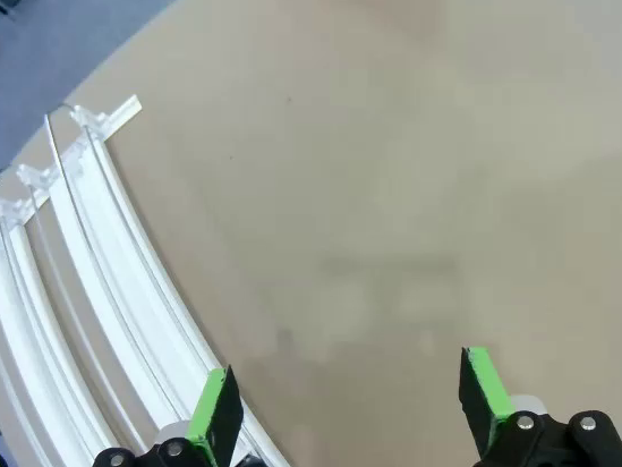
camera-nearest of point (238,206) and point (51,3): point (238,206)
camera-nearest of point (509,139) and point (87,166): point (509,139)
camera-nearest of point (299,43) and point (521,356): point (521,356)
depth of point (412,279) (mm): 238
